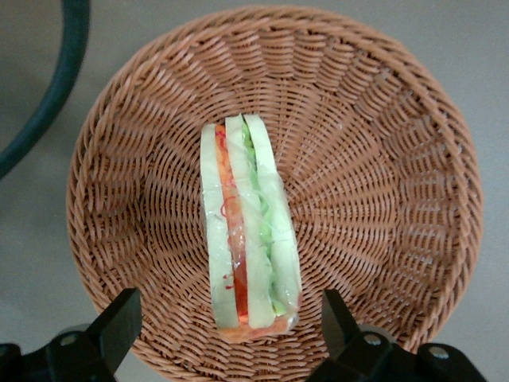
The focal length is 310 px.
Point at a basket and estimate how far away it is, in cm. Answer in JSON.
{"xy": [382, 199], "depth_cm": 24.8}
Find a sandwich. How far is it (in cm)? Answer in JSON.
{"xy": [248, 255], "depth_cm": 16.8}
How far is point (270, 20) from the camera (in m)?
0.194
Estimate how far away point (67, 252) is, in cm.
28.9
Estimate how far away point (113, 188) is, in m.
0.242
